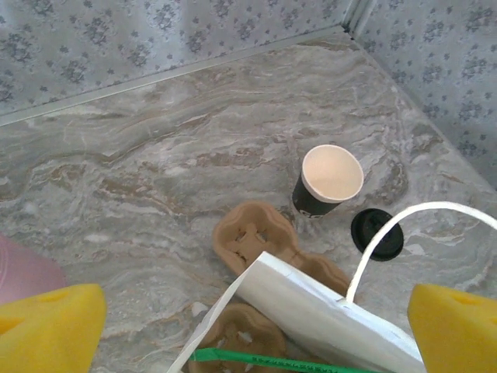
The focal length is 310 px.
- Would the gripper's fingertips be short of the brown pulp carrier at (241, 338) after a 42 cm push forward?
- No
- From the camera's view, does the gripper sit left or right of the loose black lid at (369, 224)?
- Left
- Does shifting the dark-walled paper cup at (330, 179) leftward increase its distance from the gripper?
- No
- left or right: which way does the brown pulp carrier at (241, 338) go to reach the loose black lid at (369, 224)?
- Right
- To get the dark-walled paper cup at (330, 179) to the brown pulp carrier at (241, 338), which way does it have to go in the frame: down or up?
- Down
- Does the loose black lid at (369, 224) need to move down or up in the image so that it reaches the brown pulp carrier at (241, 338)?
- Down
